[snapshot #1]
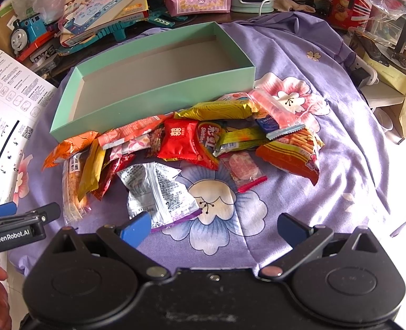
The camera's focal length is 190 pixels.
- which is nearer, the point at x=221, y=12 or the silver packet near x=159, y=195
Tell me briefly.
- Closer: the silver packet near x=159, y=195
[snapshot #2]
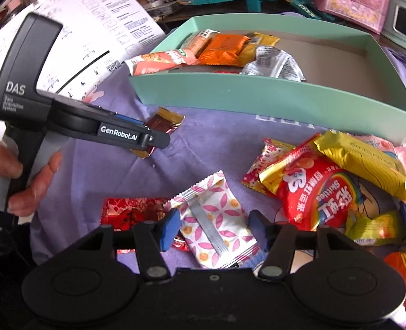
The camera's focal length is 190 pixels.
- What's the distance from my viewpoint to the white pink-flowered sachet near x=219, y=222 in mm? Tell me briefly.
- It's about 138 mm away.
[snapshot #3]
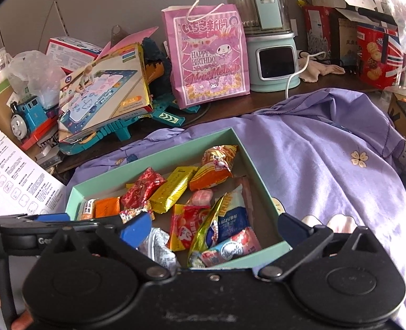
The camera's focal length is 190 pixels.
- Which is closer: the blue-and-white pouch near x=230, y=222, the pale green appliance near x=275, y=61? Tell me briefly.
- Closer: the blue-and-white pouch
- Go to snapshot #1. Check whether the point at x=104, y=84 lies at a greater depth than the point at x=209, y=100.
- yes
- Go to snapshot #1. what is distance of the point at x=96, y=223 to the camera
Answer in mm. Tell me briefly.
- The point at x=96, y=223 sits about 248 mm away.
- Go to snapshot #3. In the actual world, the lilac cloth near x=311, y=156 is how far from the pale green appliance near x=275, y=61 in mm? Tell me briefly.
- Roughly 312 mm.
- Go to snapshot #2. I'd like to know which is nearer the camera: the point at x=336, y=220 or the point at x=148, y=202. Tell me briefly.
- The nearer one is the point at x=336, y=220.
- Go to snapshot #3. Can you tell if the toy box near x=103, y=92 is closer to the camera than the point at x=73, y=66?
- yes
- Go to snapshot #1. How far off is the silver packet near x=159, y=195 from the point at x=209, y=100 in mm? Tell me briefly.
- approx 194 mm
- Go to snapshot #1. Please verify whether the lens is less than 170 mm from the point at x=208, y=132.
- no
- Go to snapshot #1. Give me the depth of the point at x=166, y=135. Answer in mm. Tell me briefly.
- Maybe 265 mm.
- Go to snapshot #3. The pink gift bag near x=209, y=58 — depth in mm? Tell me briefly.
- Maybe 436 mm.
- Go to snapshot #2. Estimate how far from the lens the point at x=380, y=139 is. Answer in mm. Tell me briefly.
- 158 mm, roughly.
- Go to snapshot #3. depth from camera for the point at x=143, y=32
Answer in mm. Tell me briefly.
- That's 598 mm.
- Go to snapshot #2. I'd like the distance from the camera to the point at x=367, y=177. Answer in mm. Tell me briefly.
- Depth: 130 mm.
